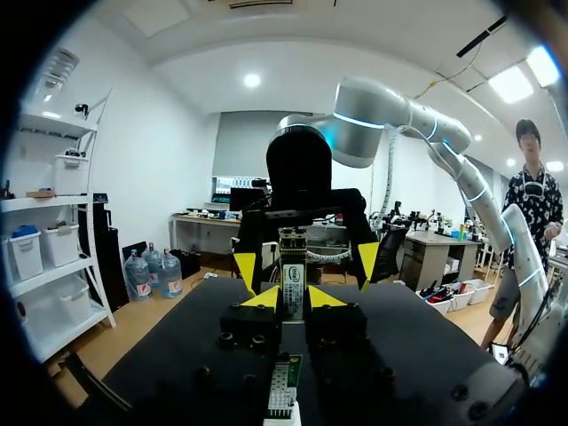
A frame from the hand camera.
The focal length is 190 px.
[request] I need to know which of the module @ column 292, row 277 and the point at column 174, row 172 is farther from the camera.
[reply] The point at column 174, row 172, by depth.
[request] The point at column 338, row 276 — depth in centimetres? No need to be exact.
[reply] Roughly 259 centimeters.
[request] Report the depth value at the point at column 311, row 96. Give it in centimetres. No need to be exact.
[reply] I'd say 228 centimeters.
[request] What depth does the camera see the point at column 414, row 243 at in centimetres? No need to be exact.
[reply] The point at column 414, row 243 sits about 168 centimeters away.
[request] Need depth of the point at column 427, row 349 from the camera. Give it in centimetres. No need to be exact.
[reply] 23 centimeters.
